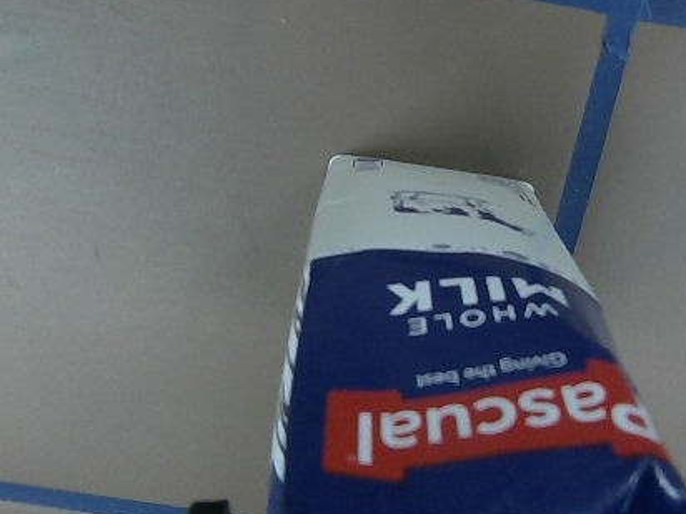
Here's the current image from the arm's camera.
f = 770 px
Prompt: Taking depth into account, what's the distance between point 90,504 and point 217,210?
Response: 0.149 m

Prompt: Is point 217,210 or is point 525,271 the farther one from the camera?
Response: point 217,210

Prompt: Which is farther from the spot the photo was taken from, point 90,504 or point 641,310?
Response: point 90,504

